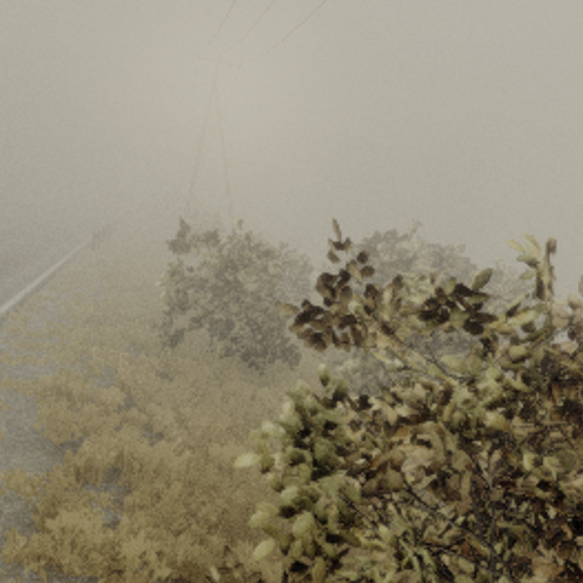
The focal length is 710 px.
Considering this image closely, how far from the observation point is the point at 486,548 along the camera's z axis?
492 cm

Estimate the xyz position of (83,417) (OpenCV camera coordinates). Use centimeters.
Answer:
(-291, 171, 963)

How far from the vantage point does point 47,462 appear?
29.3 feet

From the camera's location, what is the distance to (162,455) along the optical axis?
339 inches

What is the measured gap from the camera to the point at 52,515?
7.23m

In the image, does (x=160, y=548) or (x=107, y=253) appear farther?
(x=107, y=253)

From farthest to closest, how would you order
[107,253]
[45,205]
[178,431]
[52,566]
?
[45,205], [107,253], [178,431], [52,566]

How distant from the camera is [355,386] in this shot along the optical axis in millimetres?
13094

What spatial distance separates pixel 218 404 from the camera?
41.5 ft

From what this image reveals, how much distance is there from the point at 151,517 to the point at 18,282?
1521 centimetres

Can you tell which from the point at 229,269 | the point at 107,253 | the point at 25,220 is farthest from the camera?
the point at 25,220

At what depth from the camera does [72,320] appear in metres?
17.7

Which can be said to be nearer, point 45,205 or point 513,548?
point 513,548

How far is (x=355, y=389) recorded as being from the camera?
12.8m

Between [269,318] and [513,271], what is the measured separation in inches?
343

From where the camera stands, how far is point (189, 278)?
48.1 ft

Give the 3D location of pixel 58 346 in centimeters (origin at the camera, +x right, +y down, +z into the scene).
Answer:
(-491, 113, 1441)

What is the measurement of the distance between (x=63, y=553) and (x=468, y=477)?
4040mm

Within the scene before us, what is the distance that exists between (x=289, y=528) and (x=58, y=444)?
334 cm

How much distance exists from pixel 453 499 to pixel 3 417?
7314 mm

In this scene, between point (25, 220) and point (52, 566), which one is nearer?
point (52, 566)

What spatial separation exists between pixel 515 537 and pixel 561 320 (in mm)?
1482
